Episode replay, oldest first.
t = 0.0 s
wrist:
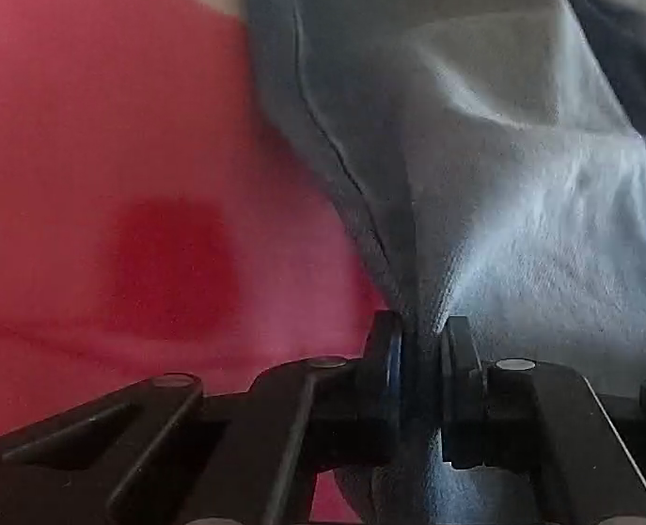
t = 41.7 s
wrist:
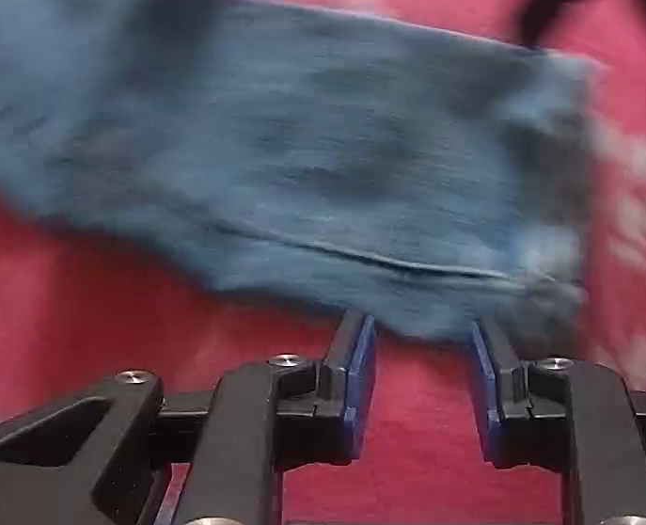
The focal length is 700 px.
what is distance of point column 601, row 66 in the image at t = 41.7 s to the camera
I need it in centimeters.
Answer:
28.3 centimetres
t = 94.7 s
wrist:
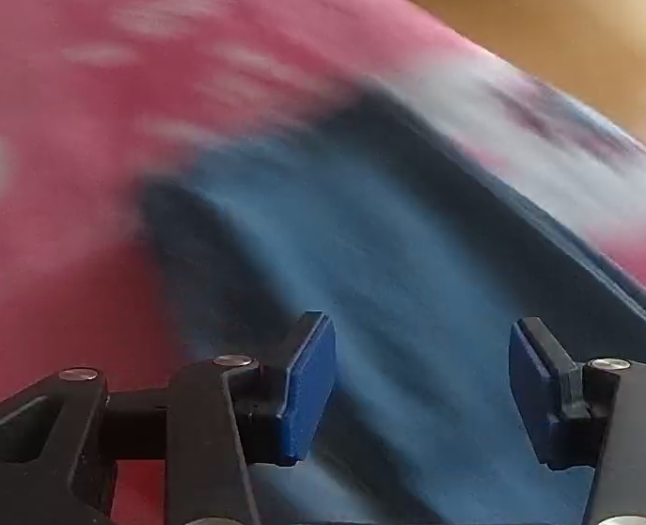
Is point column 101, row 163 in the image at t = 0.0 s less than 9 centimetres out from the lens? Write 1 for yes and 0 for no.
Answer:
0
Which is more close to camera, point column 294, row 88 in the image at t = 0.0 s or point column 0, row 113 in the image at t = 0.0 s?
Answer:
point column 0, row 113 in the image at t = 0.0 s
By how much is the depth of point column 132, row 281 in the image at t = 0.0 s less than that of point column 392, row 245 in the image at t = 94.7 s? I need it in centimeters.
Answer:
12.9 centimetres
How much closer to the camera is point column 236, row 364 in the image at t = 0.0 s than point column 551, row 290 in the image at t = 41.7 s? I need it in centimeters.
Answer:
4.1 centimetres
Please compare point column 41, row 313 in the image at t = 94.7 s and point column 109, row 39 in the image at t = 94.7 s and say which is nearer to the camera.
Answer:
point column 41, row 313 in the image at t = 94.7 s
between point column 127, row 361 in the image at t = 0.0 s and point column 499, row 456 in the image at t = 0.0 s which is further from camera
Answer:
point column 127, row 361 in the image at t = 0.0 s
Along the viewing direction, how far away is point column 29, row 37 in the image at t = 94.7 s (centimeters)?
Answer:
52.6 centimetres
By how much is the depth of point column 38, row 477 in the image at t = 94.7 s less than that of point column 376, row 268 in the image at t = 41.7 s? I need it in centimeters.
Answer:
16.6 centimetres
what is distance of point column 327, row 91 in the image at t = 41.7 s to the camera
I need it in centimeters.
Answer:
26.8 centimetres
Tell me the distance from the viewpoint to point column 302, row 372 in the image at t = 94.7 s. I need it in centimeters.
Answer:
11.6 centimetres
